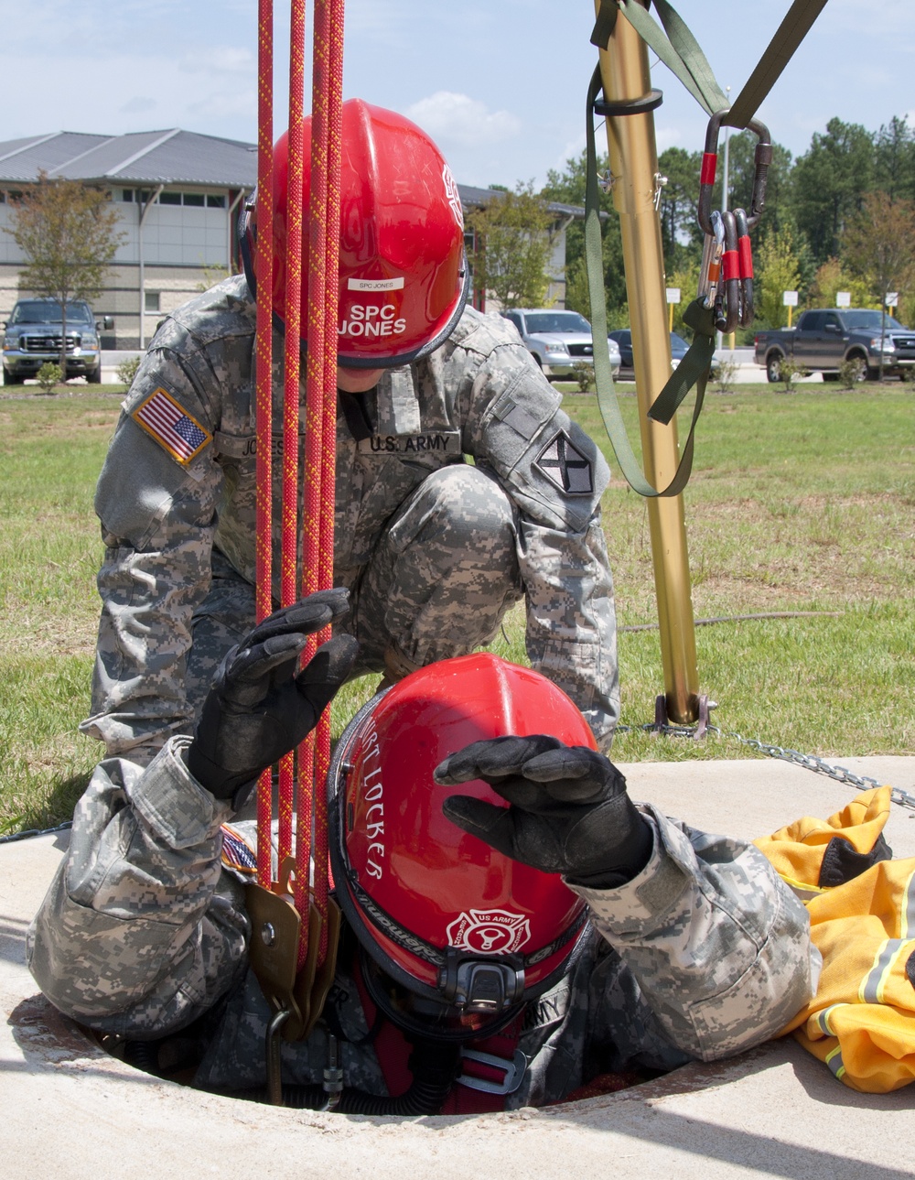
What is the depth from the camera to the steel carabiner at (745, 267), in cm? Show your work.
Edges: (742, 209), (748, 326)
Physical size across the line of sight ≈ 24.3 cm
Size in the image = √((748 − 742)² + (326 − 209)²) = 117 px
Focal length ≈ 1280 px
Depth = focal length × physical size ÷ size in the image = 1280 × 24.3 ÷ 117 = 265.8 cm
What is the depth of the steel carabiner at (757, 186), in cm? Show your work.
Edges: (726, 114), (708, 234)
Physical size across the line of sight ≈ 24.7 cm
Size in the image = √((726 − 708)² + (234 − 114)²) = 121 px
Depth = focal length × physical size ÷ size in the image = 1280 × 24.7 ÷ 121 = 261.3 cm
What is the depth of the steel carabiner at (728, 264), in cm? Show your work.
Edges: (727, 210), (727, 332)
Physical size across the line of sight ≈ 25.2 cm
Size in the image = 332 − 210 = 122 px
Depth = focal length × physical size ÷ size in the image = 1280 × 25.2 ÷ 122 = 264.4 cm
